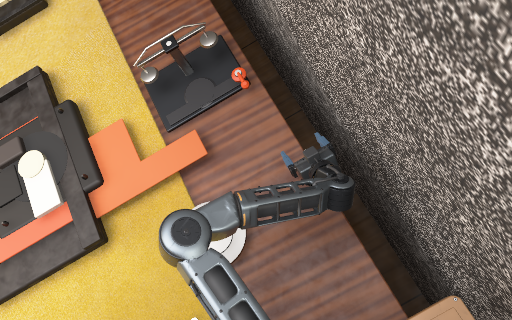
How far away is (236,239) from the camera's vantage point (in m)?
1.186

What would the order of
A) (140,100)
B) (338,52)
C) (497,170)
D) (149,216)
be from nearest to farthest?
(497,170)
(338,52)
(149,216)
(140,100)

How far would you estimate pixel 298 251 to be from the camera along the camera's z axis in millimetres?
1156

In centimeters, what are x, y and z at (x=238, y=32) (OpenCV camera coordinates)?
(-9.3, -68.0, 233.8)

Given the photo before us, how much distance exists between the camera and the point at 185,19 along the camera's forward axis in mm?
1498

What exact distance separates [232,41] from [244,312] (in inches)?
35.76

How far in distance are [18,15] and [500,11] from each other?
1.702 metres

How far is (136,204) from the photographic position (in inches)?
51.14

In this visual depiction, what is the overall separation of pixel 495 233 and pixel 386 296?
454 mm

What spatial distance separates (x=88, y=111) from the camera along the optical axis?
1.452 m

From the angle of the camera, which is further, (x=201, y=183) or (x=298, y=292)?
(x=201, y=183)

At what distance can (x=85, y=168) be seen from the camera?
52.03 inches

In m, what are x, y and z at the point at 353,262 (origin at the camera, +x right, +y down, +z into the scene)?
(0.248, 0.261, 1.116)

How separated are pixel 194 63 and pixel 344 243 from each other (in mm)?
732

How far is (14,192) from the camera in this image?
1.340 metres

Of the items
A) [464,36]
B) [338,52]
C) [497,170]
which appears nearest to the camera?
[464,36]

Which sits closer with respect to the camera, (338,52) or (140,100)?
(338,52)

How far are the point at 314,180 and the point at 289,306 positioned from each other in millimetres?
359

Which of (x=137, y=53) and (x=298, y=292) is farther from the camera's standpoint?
(x=137, y=53)

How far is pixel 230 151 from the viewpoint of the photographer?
4.254ft

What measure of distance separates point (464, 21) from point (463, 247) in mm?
569

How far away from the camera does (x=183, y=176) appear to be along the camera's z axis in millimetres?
1305

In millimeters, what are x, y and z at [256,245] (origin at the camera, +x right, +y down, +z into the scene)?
(1, 231, 1187)
